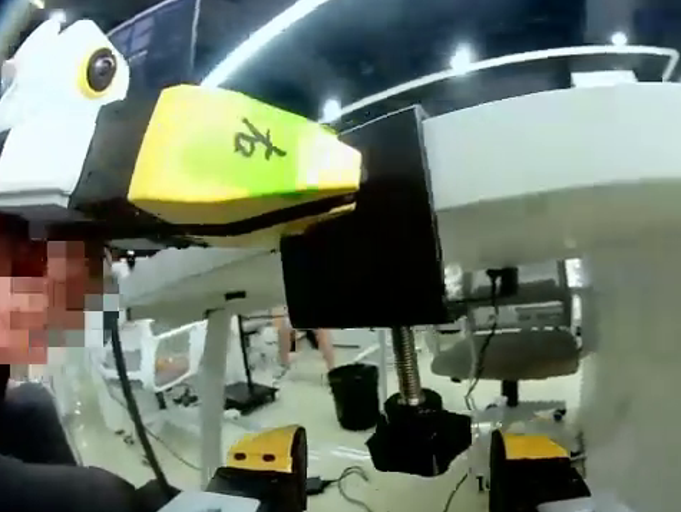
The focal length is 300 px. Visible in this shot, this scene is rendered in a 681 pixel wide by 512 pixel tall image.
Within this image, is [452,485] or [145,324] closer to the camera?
[452,485]

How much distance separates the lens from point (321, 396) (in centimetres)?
185.2

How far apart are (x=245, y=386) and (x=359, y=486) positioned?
1343mm

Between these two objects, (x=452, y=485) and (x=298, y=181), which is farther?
(x=452, y=485)

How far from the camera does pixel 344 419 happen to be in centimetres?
134.6

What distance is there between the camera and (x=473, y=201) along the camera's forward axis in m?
0.06

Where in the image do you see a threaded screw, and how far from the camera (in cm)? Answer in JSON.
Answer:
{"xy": [406, 359], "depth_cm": 9.5}

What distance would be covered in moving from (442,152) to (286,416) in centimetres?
182.6

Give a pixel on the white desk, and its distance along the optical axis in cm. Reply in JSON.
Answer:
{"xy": [617, 155], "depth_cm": 4.1}

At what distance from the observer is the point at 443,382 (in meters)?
1.75

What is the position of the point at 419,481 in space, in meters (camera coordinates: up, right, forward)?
(-0.785, 0.238, 0.816)

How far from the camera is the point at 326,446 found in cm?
118.9

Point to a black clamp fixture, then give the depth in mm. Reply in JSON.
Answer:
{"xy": [359, 212], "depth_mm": 75}

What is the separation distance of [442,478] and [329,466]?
0.47 m

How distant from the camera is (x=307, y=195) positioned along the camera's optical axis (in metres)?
0.07

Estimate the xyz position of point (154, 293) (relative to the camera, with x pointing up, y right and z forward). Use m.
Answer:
(-0.023, -0.138, 0.189)

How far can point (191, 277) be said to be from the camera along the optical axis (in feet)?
0.48

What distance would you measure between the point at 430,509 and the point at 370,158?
1008 mm

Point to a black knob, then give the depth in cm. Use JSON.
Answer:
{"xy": [420, 442], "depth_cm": 8.0}

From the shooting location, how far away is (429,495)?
72.2 cm

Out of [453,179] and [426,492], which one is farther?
[426,492]
